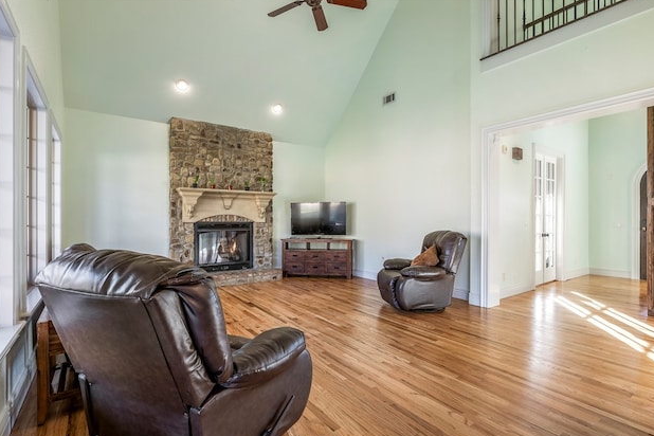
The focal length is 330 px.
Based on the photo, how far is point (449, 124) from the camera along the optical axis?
4900mm

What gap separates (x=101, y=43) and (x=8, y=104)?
354cm

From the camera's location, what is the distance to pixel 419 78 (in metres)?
5.33

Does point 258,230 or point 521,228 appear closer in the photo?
point 521,228

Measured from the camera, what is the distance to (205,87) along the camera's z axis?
5597 mm

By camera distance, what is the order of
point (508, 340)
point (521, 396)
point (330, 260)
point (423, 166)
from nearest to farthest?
1. point (521, 396)
2. point (508, 340)
3. point (423, 166)
4. point (330, 260)

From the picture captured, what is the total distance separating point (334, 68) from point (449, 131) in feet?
8.62

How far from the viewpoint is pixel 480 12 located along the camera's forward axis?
14.5 feet

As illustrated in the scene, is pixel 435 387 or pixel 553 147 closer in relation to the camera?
pixel 435 387

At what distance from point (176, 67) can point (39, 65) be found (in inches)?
105

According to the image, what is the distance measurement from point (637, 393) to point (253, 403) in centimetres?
254

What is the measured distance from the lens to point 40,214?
10.2 feet

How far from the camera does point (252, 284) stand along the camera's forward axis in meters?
5.97

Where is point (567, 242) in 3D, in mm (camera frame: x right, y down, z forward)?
(4638, 480, 6358)

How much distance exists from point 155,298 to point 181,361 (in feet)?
0.84

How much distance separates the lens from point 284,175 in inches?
286

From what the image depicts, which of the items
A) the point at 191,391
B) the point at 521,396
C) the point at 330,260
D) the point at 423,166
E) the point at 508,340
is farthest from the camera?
the point at 330,260

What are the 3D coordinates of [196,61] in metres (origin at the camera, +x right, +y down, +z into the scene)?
(-2.07, -2.47, 5.20)

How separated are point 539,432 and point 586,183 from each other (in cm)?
689

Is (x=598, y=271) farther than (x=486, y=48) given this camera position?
Yes

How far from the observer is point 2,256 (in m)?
1.82

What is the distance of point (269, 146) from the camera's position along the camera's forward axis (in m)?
6.99

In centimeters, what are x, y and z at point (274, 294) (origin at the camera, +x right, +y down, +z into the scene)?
(-81, 119, 510)
